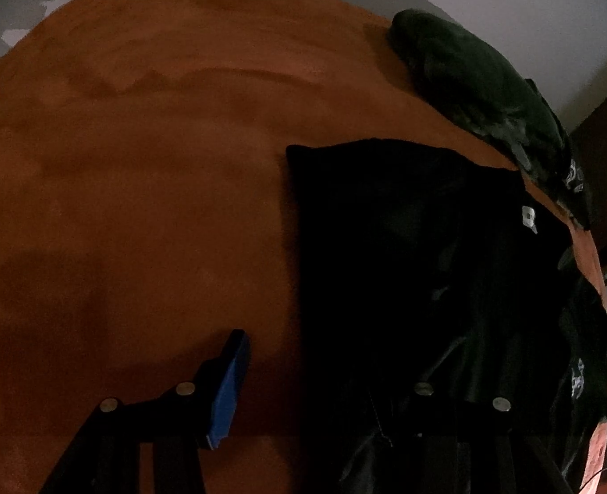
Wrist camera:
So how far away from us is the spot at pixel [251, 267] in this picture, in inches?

5.9 inches.

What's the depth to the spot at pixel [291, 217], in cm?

17.2 centimetres.

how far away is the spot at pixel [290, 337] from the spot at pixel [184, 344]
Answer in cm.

5.6 centimetres.

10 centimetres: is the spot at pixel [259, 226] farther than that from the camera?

Yes.

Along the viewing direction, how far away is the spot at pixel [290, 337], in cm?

14.1 centimetres.

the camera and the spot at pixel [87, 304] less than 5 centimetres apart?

No.

